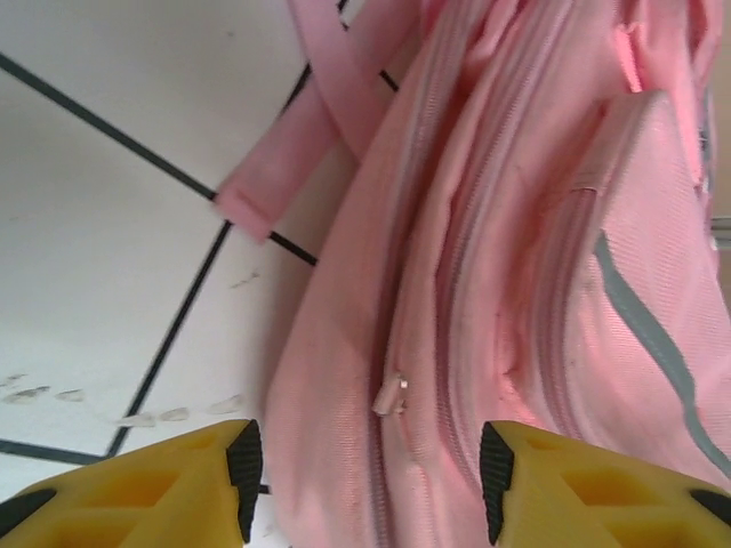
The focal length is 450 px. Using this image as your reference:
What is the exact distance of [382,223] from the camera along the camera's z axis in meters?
0.16

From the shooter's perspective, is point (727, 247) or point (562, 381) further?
point (727, 247)

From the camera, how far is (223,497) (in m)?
0.07

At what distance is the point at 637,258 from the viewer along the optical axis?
16.7cm

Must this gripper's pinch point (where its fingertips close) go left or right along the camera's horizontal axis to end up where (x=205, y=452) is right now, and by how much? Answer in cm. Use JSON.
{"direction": "left", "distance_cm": 2.8}

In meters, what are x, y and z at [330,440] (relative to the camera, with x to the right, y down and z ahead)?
(-0.011, 0.054, 0.149)

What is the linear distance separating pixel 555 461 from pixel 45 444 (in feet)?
0.48

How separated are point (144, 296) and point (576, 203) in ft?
0.49

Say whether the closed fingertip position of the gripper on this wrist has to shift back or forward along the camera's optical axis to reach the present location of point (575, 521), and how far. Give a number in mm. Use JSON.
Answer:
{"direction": "back", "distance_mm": 36}

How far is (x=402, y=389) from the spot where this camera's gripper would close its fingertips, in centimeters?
4.4

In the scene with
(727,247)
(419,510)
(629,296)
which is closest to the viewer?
(419,510)

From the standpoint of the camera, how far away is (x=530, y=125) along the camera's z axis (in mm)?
159

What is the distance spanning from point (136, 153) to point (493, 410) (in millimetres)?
145

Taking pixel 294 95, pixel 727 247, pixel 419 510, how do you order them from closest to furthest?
pixel 419 510
pixel 294 95
pixel 727 247

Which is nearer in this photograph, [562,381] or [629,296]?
[562,381]

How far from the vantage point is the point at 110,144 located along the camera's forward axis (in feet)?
0.47

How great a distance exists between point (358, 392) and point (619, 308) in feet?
0.32

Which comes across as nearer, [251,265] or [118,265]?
[118,265]

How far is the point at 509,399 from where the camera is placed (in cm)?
15.4

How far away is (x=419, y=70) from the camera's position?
17.0cm

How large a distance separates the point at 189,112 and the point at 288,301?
0.270 ft

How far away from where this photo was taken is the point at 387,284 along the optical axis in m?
0.15

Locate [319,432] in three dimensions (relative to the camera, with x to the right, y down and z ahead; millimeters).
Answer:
(-15, 53, 153)

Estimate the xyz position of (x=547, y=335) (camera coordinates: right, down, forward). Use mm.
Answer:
(59, 19, 144)

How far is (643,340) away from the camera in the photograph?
172 mm

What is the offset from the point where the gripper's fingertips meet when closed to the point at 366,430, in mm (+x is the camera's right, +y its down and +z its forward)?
(-1, 16, 52)

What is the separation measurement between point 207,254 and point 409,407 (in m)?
0.09
